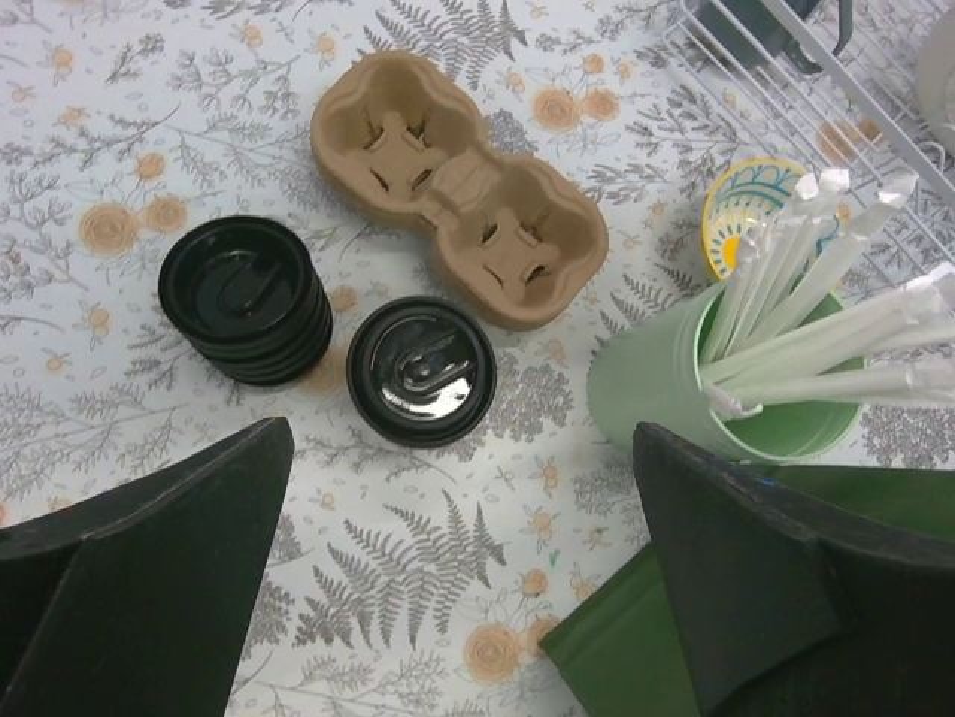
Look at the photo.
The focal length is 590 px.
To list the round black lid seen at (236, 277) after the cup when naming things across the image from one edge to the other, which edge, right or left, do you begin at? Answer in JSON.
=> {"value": "right"}
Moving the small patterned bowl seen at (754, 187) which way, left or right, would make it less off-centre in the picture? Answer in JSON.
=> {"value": "left"}
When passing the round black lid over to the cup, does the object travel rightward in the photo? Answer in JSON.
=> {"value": "yes"}
